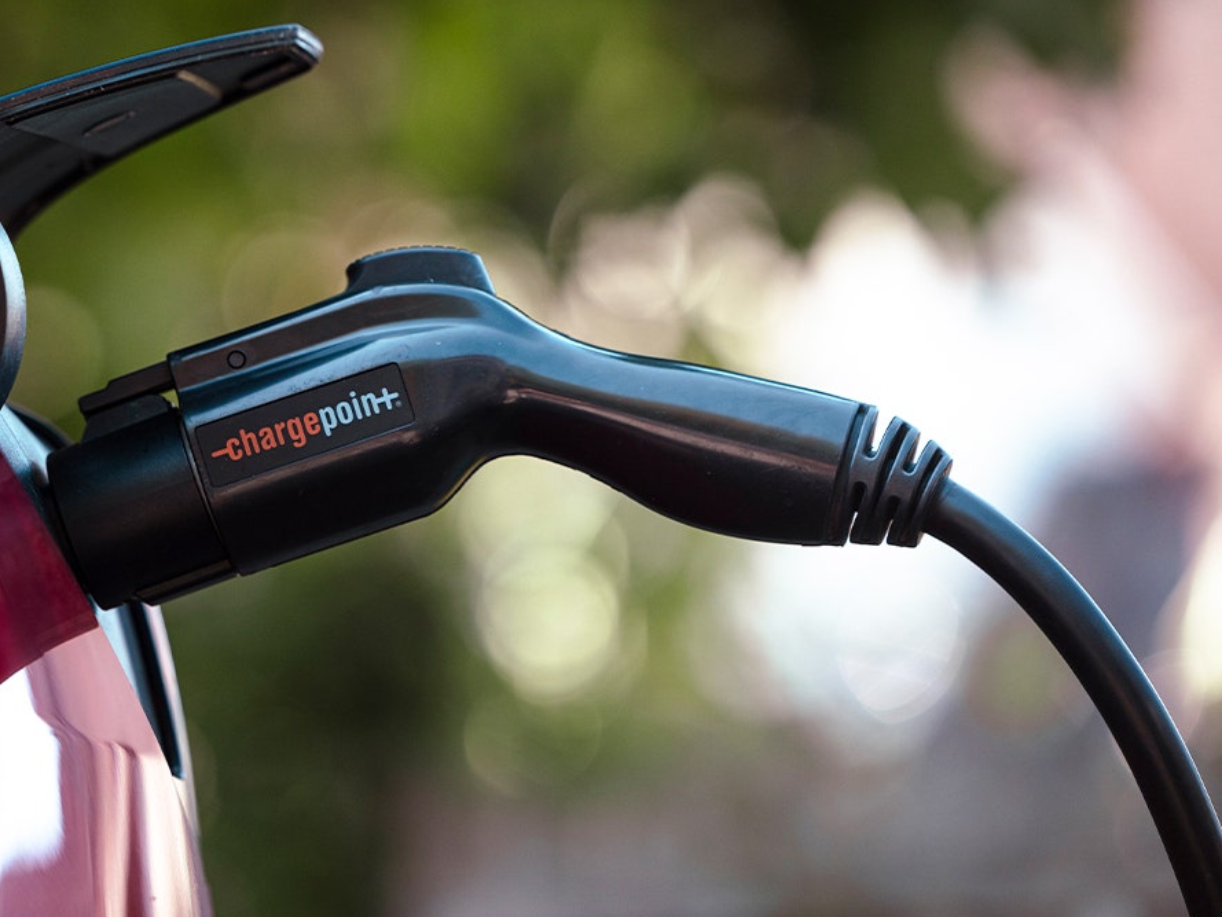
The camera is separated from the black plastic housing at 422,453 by 65 cm.
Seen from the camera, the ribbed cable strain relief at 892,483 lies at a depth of 70 cm.
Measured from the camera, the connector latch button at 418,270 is 68 cm away.
